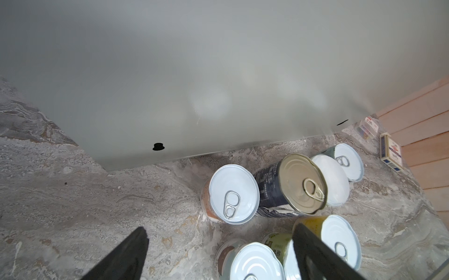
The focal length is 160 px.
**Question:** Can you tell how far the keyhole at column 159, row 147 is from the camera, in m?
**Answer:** 0.205m.

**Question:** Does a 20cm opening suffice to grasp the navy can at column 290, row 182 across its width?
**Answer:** Yes.

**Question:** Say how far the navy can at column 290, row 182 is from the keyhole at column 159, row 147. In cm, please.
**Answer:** 17.2cm.

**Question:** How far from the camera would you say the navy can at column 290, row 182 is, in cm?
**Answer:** 19.7cm.

